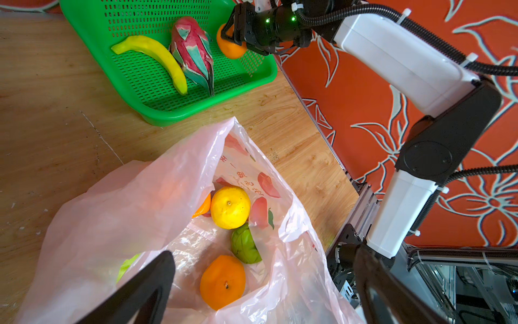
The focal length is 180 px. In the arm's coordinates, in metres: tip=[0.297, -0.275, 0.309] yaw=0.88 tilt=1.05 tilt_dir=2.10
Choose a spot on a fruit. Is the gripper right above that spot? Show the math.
Fruit: pixel (224, 278)
Going straight down, the gripper lands at: (178, 259)
Gap right in the picture ≈ 0.069 m
Gap up in the picture ≈ -0.026 m
Picture right, in the arm's axes = (cos(yaw), sin(yaw)) = (cos(0.88), sin(0.88)) = (0.637, 0.771)
Picture up, in the arm's axes = (-sin(yaw), cos(yaw)) = (-0.771, 0.637)
Move = gap right * picture right + gap up * picture up = 0.069 * (0.637, 0.771) + (-0.026) * (-0.771, 0.637) = (0.064, 0.037) m
Goal = tip + move = (0.297, -0.275) + (0.064, 0.037) = (0.361, -0.238) m
Distance to move = sqrt(0.064^2 + 0.037^2) = 0.074 m
Lined up (within 0.02 m)? 0.074 >= 0.02, so no
